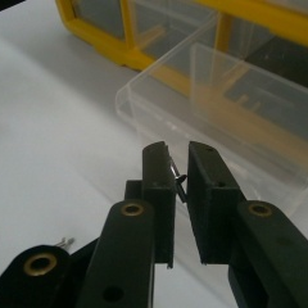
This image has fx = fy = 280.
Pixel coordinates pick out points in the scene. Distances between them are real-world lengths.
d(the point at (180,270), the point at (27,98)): 26 centimeters.
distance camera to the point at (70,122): 30 centimeters.
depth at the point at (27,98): 33 centimeters.
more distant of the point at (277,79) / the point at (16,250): The point at (16,250).
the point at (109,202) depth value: 24 centimeters.
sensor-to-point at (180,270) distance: 20 centimeters.
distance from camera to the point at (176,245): 21 centimeters.
